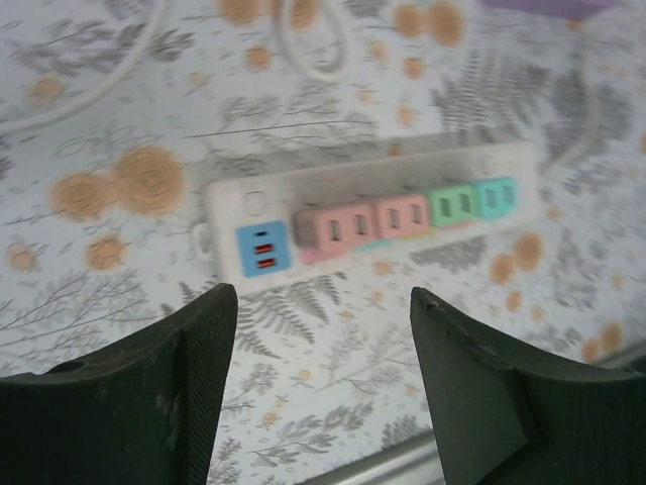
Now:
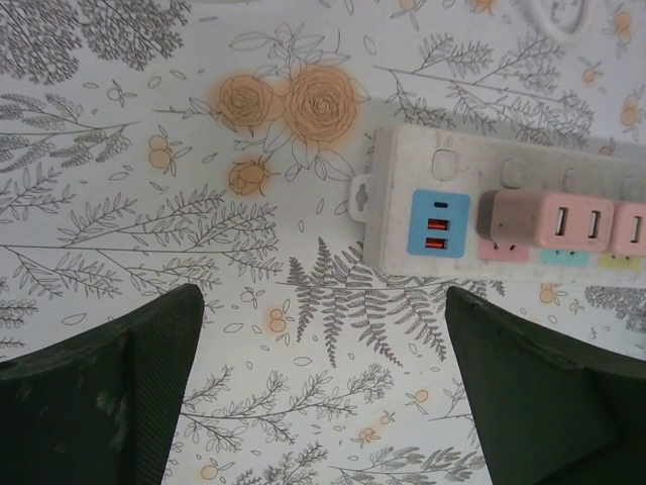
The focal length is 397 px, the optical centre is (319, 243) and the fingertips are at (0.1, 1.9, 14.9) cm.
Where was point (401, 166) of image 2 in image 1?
[220, 215]
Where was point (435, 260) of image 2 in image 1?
[269, 275]
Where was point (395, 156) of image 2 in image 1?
[212, 209]
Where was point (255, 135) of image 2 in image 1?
[101, 219]
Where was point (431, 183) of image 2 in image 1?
[248, 220]
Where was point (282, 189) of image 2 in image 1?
[136, 254]
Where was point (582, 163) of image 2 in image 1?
[365, 169]
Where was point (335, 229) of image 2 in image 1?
[191, 272]
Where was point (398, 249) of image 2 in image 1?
[236, 276]
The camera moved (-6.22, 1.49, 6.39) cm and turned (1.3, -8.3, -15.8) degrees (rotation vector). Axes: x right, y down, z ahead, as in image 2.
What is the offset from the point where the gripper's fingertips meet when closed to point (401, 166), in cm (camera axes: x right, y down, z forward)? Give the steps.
Match in image 1: (220, 215)
Lens distortion: small
With the camera's turn undone = (220, 215) rotated by (-1.3, 8.3, 15.8) degrees = (289, 207)
Parallax in x = 289 - 401 = -112 px
Pixels from centre = 289 - 319 = -30 px
Depth = (focal length * move right - pixels from centre * move ahead) / parallax = (397 * (-6.22) - (-30) * 6.39) / (-112) = (-2469.34 - (-191.7)) / (-112) = -2277.64 / (-112) = 20.3 cm
Right of the camera = (x - centre x) * depth / focal length = (401 - 319) * 20.3 / 397 = 4.2 cm
Down from the camera = (y - centre y) * depth / focal length = (166 - 243) * 20.3 / 397 = -3.9 cm
Offset = (right, down, depth) - fingertips = (4.2, -3.9, 20.3) - (0.1, 1.9, 14.9) = (4.1, -5.8, 5.4) cm
Between the fingers? no
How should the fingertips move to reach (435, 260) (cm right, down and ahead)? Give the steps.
Match in image 1: (269, 275)
Lens distortion: small
With the camera's turn undone = (269, 275) rotated by (-1.3, 8.3, 15.8) degrees = (318, 277)
Parallax in x = 318 - 435 = -117 px
Pixels from centre = 318 - 319 = -1 px
Depth = (focal length * move right - pixels from centre * move ahead) / parallax = (397 * (-6.22) - (-1) * 6.39) / (-117) = (-2469.34 - (-6.39)) / (-117) = -2462.95 / (-117) = 21.1 cm
Right of the camera = (x - centre x) * depth / focal length = (435 - 319) * 21.1 / 397 = 6.2 cm
Down from the camera = (y - centre y) * depth / focal length = (260 - 243) * 21.1 / 397 = 0.9 cm
Offset = (right, down, depth) - fingertips = (6.2, 0.9, 21.1) - (0.1, 1.9, 14.9) = (6.1, -1.0, 6.2) cm
Between the fingers? no
